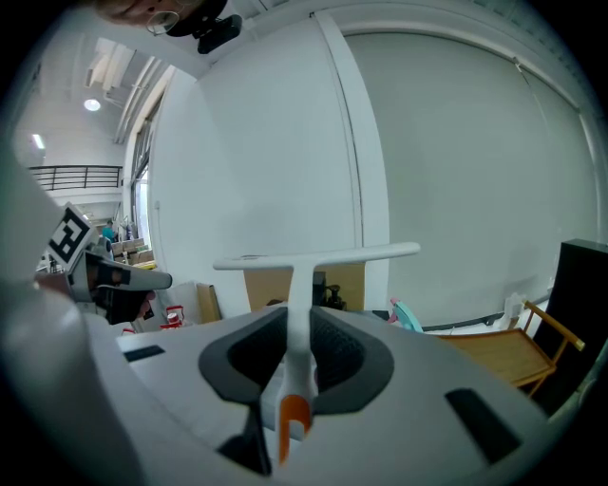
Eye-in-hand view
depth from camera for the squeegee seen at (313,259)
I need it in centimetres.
Approx. 13.7 cm.
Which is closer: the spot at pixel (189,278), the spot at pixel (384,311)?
The spot at pixel (384,311).
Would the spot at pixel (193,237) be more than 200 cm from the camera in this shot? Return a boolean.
False
